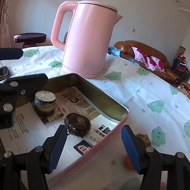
Operator: Does the dark round fruit located at (77, 122) surpass 0.06 metres in width?
Robot: No
Operator: distance camera the dark round fruit located at (77, 122)
Give it in metres. Leave out the unit.
Robot: 0.160
Operator: Let me know the depth of the tall pink kettle located at (88, 39). Give it in metres. Leave out the unit.
Robot: 0.272
Operator: How far are the dark round fruit located at (77, 122) and the metal tin tray located at (105, 97) from each other? Give it in metres. Leave out the unit.
Robot: 0.078
